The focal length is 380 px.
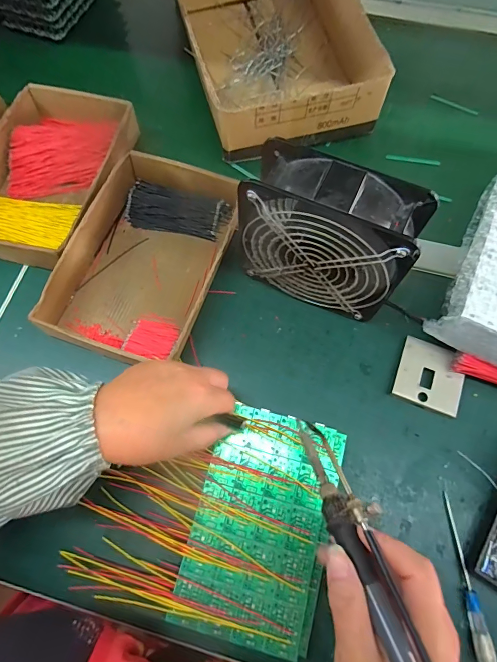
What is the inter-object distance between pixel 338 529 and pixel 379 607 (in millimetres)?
44

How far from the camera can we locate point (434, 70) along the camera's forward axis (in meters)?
0.590

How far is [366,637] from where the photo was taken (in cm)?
20.9

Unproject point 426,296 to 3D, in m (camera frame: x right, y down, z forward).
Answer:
(0.196, -0.038, 0.420)

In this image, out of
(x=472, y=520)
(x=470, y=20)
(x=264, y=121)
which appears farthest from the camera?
(x=470, y=20)

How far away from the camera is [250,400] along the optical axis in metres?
0.385

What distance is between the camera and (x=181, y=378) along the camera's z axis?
28.0 centimetres

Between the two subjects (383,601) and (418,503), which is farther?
(418,503)

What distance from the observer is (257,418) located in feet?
1.132

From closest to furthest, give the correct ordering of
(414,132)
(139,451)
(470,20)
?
(139,451), (414,132), (470,20)

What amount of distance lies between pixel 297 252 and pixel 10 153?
1.276 ft

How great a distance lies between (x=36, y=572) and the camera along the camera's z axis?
0.329 m

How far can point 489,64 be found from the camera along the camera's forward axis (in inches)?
23.10

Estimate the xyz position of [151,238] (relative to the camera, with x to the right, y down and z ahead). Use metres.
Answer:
(-0.114, -0.109, 0.444)

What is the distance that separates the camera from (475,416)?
376mm

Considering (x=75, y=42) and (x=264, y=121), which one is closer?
(x=264, y=121)

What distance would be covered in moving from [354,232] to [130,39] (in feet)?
2.275

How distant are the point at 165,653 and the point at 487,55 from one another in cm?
86.0

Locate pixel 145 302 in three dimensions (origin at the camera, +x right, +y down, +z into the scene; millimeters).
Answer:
(-113, -32, 416)

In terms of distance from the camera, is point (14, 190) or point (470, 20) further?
point (470, 20)

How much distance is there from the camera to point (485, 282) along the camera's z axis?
0.356m

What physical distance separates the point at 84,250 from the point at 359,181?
0.959 feet

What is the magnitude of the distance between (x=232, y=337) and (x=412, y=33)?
580mm
